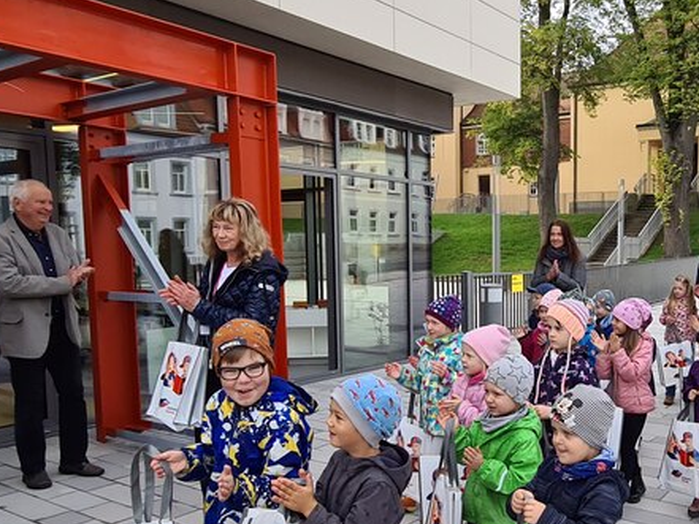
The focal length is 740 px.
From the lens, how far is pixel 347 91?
10.0 metres

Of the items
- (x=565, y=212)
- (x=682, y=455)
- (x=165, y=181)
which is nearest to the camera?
(x=682, y=455)

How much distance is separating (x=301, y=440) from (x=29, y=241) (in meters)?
3.64

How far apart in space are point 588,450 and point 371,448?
70cm

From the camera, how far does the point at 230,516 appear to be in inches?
101

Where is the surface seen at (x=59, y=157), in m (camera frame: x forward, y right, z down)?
(7.37, -2.47, -0.87)

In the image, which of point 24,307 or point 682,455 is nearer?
point 682,455

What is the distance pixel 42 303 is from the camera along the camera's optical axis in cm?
556

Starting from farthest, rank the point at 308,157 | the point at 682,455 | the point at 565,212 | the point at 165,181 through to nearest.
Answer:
the point at 565,212
the point at 308,157
the point at 165,181
the point at 682,455

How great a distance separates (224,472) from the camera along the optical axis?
2.56 metres

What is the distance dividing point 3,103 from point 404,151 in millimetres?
5845

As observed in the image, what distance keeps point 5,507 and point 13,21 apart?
9.79 ft

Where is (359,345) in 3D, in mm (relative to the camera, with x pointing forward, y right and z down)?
(10777, 208, 1245)

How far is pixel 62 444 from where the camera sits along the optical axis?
5.80 metres

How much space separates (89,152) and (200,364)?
2654 mm

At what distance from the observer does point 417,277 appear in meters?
11.6

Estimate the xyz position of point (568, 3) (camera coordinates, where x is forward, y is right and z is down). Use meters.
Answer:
(21.63, 6.49, -7.45)

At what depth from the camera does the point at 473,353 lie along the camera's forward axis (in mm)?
3177

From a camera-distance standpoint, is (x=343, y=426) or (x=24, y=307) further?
(x=24, y=307)

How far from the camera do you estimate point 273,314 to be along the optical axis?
15.4ft

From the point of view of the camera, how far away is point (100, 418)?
6.76 m

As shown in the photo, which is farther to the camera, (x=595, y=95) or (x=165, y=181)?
(x=595, y=95)

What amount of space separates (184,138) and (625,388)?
13.9ft
